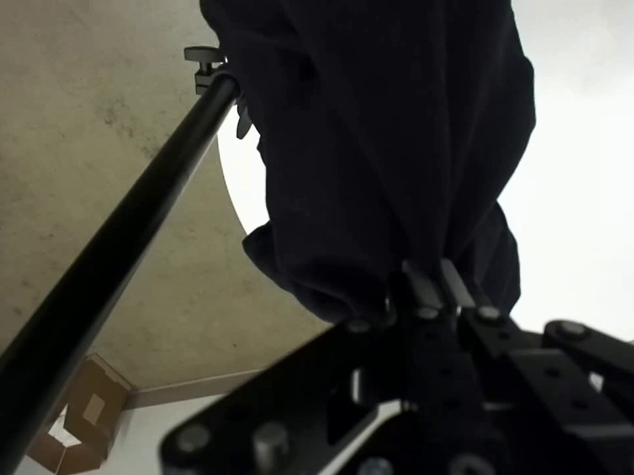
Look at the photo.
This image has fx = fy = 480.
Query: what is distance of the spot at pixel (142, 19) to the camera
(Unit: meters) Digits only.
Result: 1.33
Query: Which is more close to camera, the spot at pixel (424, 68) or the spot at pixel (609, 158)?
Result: spot at pixel (424, 68)
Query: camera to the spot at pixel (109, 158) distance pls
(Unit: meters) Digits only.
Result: 1.61
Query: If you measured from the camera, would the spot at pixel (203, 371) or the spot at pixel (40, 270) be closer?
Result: spot at pixel (40, 270)
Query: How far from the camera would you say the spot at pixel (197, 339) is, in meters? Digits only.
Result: 2.17
